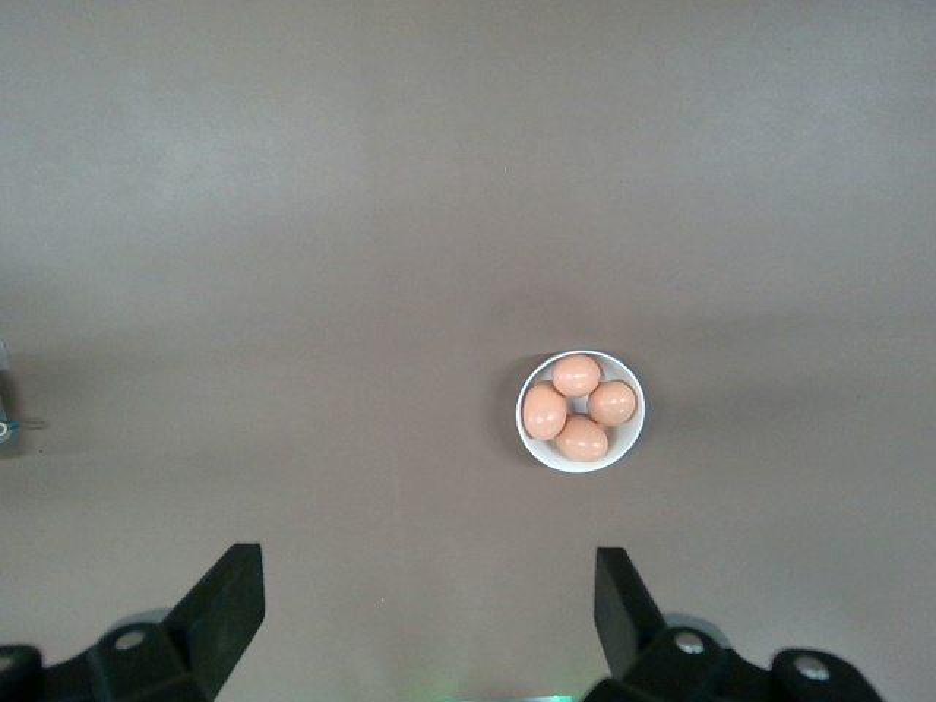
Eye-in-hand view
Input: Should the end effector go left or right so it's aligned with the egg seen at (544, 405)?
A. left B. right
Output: B.
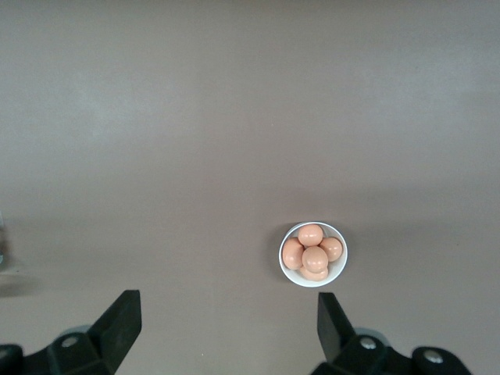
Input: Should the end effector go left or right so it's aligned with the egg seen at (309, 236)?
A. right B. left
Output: A.
